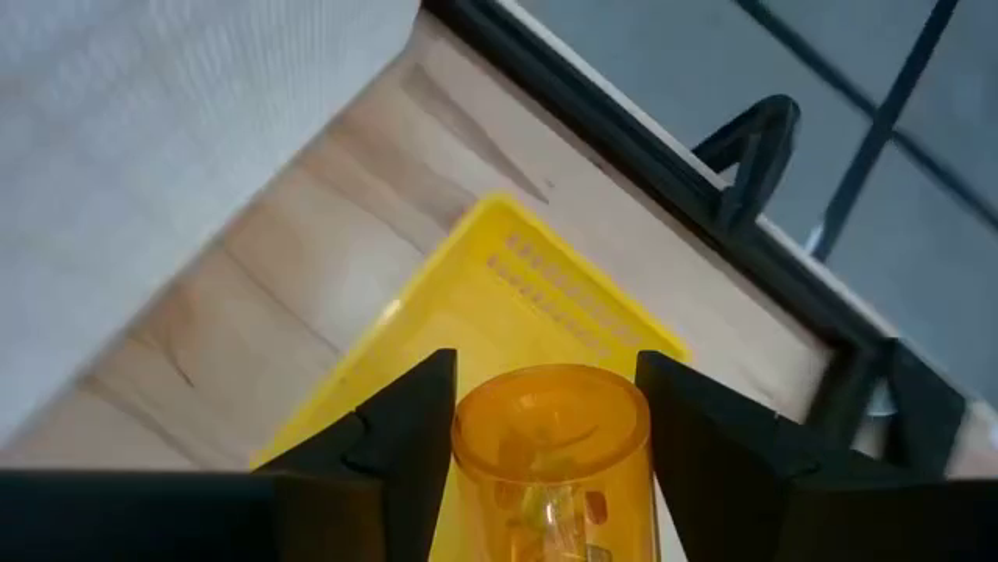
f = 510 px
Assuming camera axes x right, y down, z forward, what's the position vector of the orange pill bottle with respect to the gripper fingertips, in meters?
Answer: -0.002, 0.009, -0.022
